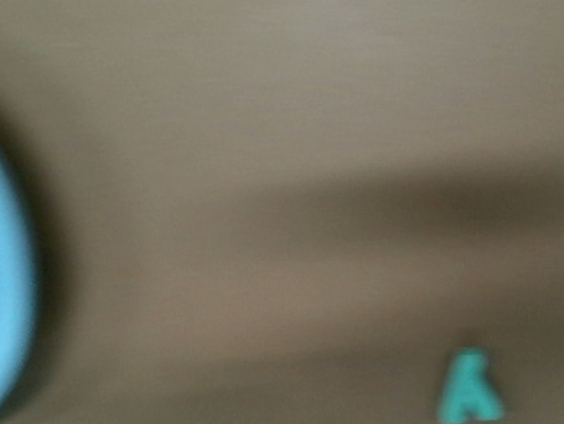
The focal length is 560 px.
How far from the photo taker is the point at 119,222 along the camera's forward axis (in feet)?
0.820

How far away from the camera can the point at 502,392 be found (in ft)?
0.750

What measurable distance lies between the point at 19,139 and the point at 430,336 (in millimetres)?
192

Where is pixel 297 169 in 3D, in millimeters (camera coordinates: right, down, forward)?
(7, -17, 229)

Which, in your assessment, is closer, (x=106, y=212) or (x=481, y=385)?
(x=481, y=385)

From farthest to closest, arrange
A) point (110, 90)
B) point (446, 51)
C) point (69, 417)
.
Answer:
point (69, 417) > point (110, 90) > point (446, 51)

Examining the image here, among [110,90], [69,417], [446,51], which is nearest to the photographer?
[446,51]

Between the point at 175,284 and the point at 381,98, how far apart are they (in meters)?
0.119

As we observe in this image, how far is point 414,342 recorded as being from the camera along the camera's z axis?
9.16 inches

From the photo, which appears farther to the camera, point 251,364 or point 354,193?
point 251,364

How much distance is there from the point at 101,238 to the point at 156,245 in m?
0.024

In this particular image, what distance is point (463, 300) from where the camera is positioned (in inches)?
8.83

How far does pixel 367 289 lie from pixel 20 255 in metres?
0.148

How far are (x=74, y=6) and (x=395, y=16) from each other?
12.6 centimetres

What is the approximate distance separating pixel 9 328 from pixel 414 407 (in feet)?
0.589

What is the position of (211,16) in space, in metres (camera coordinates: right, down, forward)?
(-0.026, -0.075, 0.224)

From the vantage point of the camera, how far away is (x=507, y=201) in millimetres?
213

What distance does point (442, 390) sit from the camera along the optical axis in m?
0.234

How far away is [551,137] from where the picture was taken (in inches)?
8.04

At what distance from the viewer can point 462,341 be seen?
228 millimetres

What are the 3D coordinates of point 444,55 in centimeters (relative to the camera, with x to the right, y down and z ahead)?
(6.1, -5.9, 20.7)

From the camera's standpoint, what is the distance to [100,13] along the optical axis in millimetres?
233
